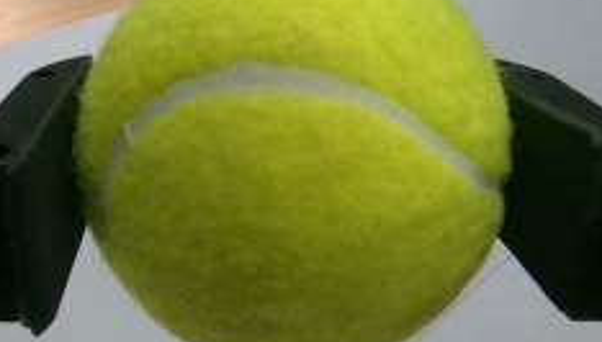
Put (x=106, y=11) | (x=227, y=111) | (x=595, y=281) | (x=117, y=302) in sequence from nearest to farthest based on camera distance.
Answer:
(x=227, y=111) < (x=595, y=281) < (x=117, y=302) < (x=106, y=11)

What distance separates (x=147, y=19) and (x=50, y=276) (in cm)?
4.0

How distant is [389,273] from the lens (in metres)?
0.063

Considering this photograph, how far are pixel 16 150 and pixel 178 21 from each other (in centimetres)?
2.9

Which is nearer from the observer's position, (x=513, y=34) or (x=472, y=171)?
(x=472, y=171)

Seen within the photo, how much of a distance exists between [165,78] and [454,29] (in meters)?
0.033

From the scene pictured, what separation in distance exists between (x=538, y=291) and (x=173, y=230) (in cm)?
29.5

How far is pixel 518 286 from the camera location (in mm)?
313

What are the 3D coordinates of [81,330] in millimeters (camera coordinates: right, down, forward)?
(-97, 71, 242)

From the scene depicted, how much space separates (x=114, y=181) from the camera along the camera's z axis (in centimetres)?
6.3

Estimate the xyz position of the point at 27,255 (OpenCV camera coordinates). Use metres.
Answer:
(-0.037, 0.011, 0.072)

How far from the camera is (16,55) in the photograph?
1.139ft

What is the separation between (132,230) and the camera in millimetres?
63

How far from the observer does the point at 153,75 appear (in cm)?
5.9

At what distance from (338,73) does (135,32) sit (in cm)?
2.4

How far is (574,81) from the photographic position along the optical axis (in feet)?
1.518

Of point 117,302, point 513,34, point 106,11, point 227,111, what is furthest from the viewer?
point 513,34

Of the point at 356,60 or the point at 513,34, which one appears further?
the point at 513,34

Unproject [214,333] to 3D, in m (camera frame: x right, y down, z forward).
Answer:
(-0.011, 0.020, 0.068)

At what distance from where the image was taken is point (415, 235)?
6.2 centimetres

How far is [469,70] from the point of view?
0.065 meters

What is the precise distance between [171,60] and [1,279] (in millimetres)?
40
